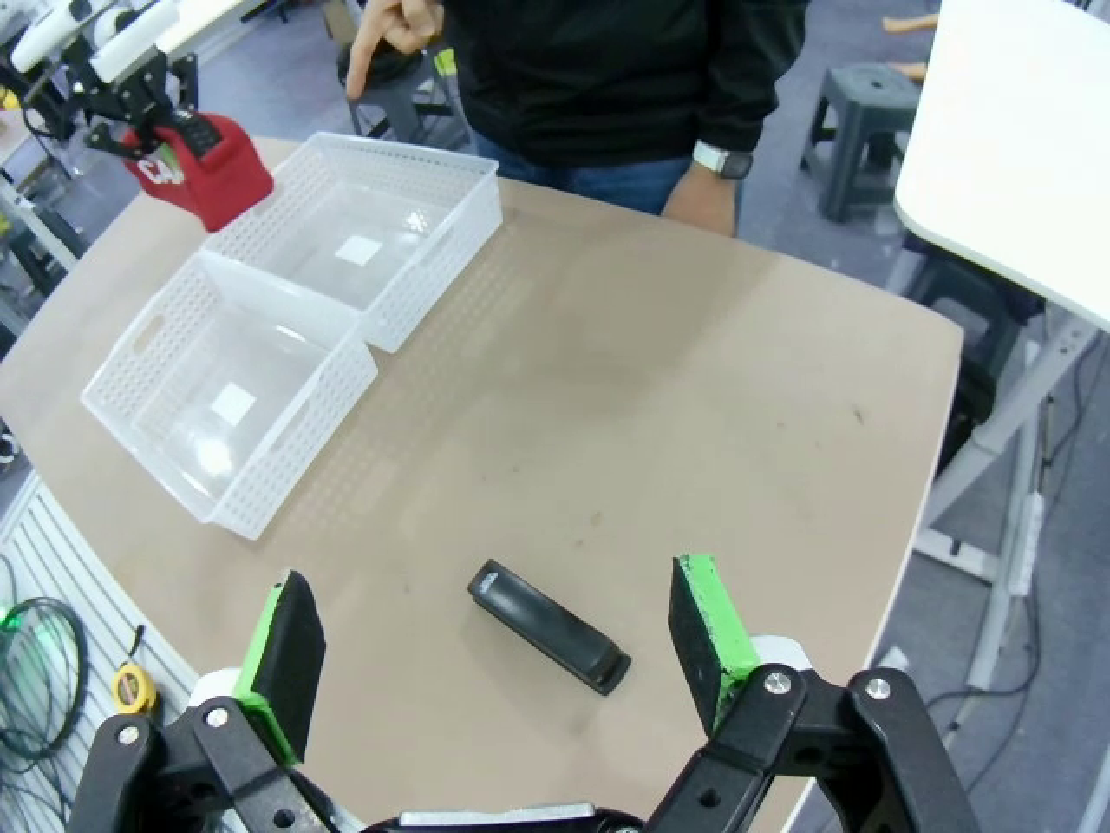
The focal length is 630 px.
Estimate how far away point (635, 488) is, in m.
0.467
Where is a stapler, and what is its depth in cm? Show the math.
Pixel: (547, 629)
Edge pixels: (477, 574), (622, 679)
Size in pixels = √((622 - 477)² + (679 - 574)²) = 179 px
True size ≈ 11.9 cm
Depth = focal length × true size / size in pixels = 630 × 11.9 / 179 = 41.9 cm
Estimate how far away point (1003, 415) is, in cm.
78.8
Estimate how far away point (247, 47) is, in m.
3.314
